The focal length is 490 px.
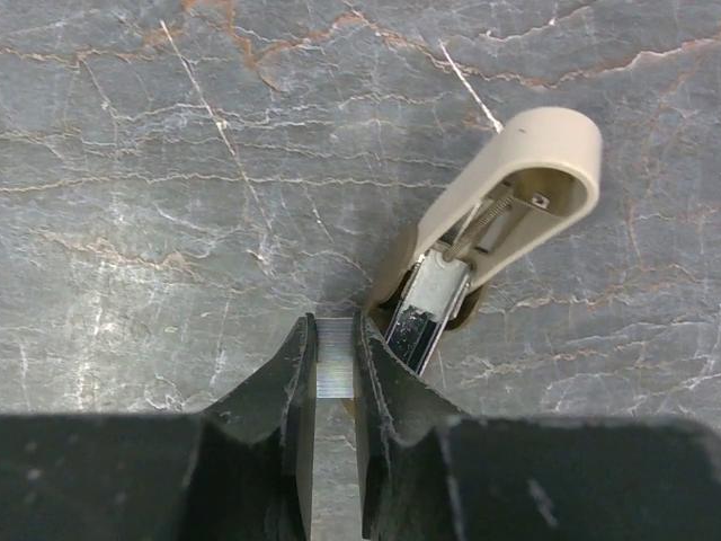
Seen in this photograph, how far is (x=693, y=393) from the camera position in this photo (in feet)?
0.607

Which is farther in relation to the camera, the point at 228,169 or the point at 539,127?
the point at 228,169

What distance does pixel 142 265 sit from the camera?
0.508 ft

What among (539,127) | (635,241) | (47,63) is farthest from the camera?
(635,241)

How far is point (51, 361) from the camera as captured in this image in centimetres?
15.4

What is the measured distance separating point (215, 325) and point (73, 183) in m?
0.063

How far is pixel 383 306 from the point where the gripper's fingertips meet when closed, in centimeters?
1.8

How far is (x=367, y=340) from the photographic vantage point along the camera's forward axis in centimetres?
12.1

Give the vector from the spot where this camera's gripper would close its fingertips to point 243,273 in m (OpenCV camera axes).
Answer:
(-0.031, -0.016, 0.010)

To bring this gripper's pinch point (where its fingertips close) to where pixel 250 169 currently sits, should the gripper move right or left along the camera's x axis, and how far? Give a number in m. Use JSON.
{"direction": "left", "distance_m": 0.028}

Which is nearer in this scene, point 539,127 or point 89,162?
point 539,127

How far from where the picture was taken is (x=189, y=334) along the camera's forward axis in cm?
15.9

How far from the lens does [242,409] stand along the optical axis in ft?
0.258

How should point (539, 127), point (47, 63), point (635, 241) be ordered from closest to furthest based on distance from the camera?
point (539, 127), point (47, 63), point (635, 241)

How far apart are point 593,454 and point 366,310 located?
0.126 metres

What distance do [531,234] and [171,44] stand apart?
12.2cm

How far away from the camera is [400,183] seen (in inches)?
6.42

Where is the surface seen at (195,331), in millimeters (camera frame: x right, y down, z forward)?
(-55, 20, 159)

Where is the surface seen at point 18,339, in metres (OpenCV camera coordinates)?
(-0.111, 0.022, 0.152)

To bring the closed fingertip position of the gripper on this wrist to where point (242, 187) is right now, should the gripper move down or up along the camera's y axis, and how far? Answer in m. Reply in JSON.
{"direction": "up", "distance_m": 0.044}

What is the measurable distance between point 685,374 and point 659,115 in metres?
0.095

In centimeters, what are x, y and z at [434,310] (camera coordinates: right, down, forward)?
(2.2, 1.2, 14.8)

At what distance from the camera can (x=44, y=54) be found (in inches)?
5.71

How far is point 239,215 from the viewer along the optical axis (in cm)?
15.7

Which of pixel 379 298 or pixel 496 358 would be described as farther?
pixel 496 358

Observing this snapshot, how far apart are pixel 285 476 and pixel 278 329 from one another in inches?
3.88

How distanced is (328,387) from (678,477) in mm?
128
